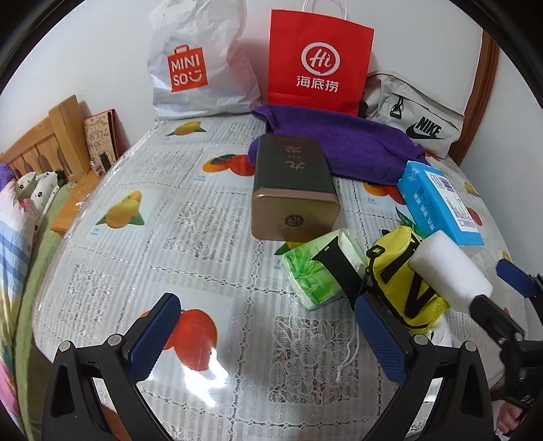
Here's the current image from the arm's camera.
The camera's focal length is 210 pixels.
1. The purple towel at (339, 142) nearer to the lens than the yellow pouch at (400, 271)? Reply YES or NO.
NO.
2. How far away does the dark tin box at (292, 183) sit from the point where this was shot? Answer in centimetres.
Around 18.2 centimetres.
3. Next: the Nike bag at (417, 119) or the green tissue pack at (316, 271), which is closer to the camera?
The green tissue pack is closest.
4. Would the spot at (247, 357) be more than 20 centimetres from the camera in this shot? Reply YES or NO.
NO.
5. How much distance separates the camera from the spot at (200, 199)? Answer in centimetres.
24.9 centimetres or so.
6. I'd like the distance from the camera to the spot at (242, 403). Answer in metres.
I'd estimate 0.123 metres.
